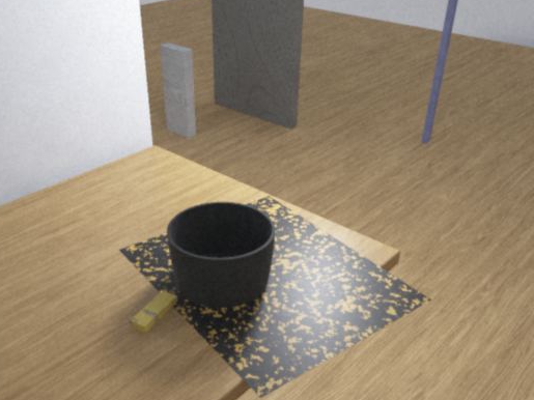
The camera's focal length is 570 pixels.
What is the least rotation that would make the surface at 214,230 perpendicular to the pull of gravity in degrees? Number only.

85

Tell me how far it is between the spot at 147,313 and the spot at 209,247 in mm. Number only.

190

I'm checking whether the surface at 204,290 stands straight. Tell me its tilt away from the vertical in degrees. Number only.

6

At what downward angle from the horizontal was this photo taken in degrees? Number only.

29

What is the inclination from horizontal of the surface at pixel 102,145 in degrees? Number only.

90

